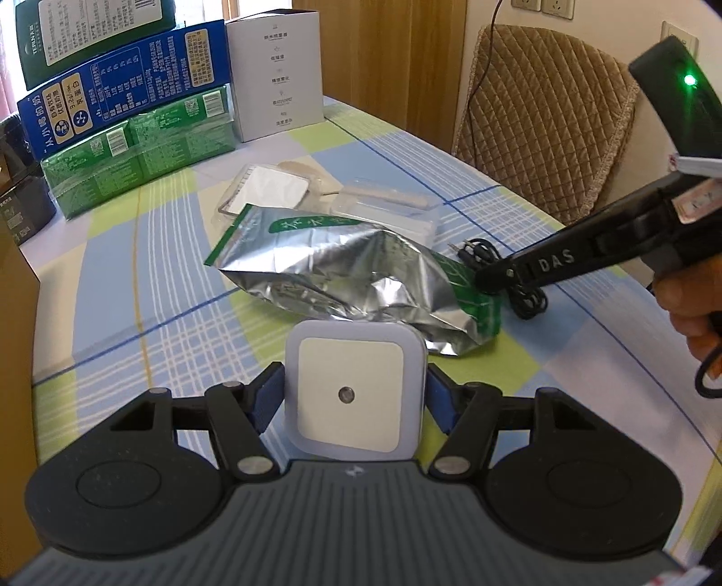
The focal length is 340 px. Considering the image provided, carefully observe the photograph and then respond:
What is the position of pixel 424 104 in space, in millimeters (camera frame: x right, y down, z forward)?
(186, -486, 787)

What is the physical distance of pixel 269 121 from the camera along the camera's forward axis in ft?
1.403

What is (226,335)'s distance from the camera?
0.697 ft

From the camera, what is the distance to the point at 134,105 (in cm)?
29.4

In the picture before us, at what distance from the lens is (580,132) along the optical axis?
0.527 m

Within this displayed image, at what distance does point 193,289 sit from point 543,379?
10.14 inches

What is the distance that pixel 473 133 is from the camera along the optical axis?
0.770m

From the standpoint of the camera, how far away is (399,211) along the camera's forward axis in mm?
304

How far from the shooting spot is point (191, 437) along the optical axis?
6.24 inches

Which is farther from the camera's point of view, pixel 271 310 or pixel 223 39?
pixel 223 39

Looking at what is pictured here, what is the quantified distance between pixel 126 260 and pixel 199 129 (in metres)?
0.199

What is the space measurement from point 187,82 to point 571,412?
1.491 feet

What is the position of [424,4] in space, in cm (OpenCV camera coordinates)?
(16.8, -67.5, 57.5)

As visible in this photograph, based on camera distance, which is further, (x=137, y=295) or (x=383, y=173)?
(x=383, y=173)

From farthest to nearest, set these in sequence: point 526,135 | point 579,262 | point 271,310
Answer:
1. point 526,135
2. point 271,310
3. point 579,262

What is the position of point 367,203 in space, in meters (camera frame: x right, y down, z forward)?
(0.013, -0.078, 0.311)

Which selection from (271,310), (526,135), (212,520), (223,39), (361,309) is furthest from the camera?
(526,135)

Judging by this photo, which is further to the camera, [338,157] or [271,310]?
[338,157]

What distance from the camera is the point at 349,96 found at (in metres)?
0.659

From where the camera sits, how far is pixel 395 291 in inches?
7.81

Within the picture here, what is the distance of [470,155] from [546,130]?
239mm

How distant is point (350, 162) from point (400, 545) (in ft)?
1.255

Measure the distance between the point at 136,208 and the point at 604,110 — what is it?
80.1 cm
